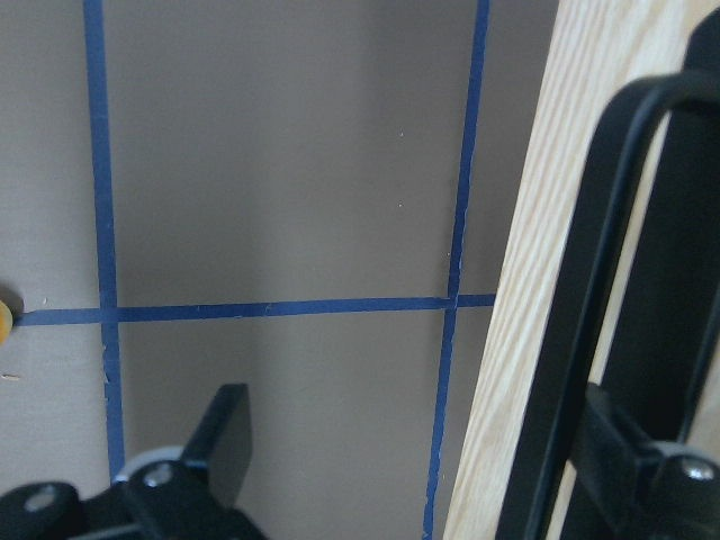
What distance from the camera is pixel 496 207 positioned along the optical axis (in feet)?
1.292

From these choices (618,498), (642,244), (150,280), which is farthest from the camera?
(150,280)

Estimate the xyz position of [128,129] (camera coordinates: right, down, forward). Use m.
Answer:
(-0.142, -0.082, 0.311)

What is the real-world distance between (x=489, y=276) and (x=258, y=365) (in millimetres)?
186

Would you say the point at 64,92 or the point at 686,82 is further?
the point at 64,92

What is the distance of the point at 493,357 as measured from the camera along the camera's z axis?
21.3 cm

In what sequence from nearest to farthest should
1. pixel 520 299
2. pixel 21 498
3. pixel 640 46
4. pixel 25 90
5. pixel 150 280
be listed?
pixel 21 498 < pixel 640 46 < pixel 520 299 < pixel 25 90 < pixel 150 280

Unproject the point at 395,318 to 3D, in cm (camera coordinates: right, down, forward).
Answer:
(1.9, 3.8, 39.2)

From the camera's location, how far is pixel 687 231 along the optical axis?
0.422 ft

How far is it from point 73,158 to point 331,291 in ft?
0.588

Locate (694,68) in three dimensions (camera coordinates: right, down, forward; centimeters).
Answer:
(7.9, -4.9, 12.8)

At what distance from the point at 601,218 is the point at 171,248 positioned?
280 millimetres

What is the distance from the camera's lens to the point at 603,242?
0.118 metres

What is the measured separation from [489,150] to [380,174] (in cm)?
8.4

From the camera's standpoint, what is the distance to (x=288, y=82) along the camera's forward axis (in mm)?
330

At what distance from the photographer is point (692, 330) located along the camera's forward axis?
0.424ft

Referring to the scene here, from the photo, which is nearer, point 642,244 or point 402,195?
point 642,244

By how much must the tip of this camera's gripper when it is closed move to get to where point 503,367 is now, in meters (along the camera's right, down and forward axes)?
(0.041, 0.000, 0.047)

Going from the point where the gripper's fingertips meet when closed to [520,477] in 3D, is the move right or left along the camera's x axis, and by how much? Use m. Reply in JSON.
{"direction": "right", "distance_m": 0.029}

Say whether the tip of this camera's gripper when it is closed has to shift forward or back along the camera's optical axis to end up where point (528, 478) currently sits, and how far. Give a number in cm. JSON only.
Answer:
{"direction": "back", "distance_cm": 2.2}

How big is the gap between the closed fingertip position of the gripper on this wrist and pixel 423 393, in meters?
0.265

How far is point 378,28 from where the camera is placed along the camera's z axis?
0.338m

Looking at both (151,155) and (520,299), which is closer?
(520,299)

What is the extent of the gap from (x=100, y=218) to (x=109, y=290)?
0.046m

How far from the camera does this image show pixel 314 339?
378 millimetres

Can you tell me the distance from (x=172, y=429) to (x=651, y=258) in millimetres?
330

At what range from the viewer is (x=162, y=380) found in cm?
35.3
